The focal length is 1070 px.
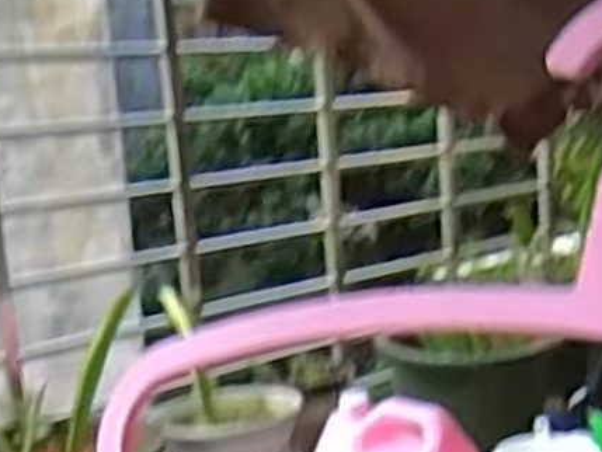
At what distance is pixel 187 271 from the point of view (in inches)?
67.89

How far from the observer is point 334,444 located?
4.132 feet

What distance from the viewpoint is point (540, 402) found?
1708mm

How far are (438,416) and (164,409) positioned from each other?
55.8 centimetres

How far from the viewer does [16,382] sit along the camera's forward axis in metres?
1.535

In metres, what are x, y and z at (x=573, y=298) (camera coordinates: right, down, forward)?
(0.090, 0.024, 0.349)

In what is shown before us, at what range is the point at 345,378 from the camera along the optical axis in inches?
69.53

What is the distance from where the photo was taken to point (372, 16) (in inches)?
23.14

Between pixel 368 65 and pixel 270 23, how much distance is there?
6.0 centimetres

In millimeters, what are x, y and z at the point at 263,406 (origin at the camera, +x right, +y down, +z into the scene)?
(-58, 277, 1624)

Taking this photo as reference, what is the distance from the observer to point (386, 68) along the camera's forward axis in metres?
0.585

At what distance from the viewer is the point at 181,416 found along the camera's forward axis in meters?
1.579

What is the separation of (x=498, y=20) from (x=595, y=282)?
0.873 ft

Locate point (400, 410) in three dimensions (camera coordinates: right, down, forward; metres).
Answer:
(0.116, 0.215, 1.226)

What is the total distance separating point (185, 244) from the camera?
1710mm
